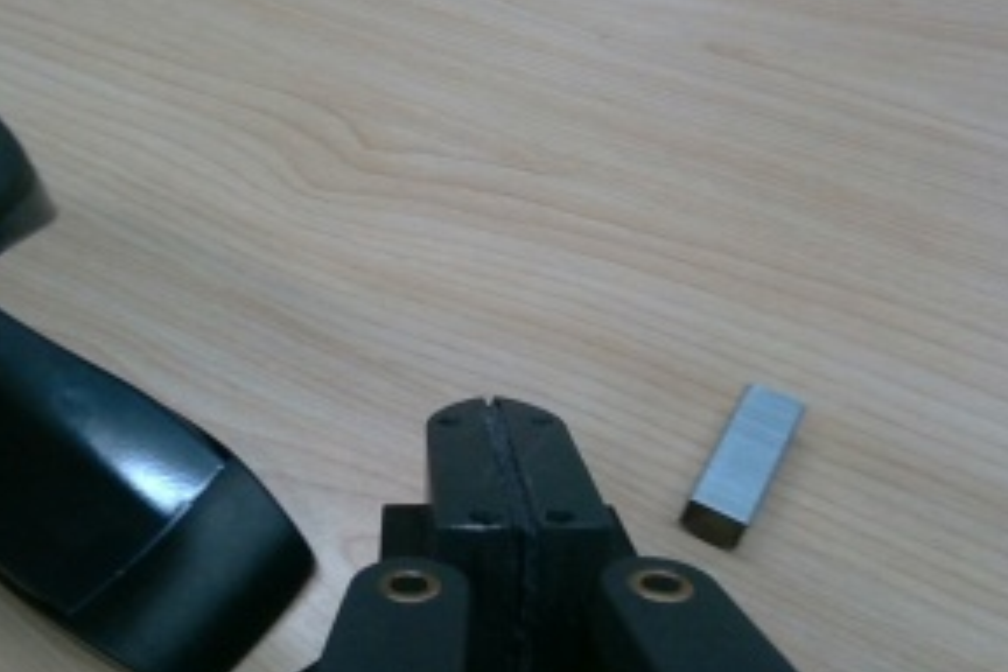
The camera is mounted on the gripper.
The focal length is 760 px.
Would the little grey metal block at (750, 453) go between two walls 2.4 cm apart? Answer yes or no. Yes
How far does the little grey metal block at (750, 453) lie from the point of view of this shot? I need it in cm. ~16 cm
